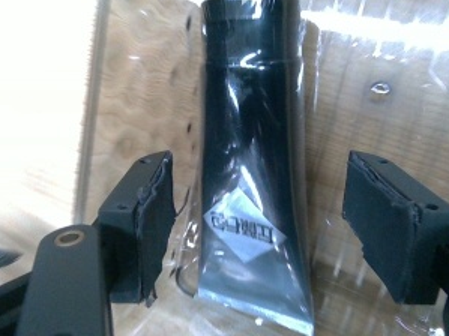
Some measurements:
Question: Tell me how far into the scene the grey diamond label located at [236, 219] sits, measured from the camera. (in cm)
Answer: 13.8 cm

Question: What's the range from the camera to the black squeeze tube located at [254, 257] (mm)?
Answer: 140 mm

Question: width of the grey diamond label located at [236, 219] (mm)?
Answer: 28 mm

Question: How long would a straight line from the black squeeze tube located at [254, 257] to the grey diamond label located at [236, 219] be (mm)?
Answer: 19 mm

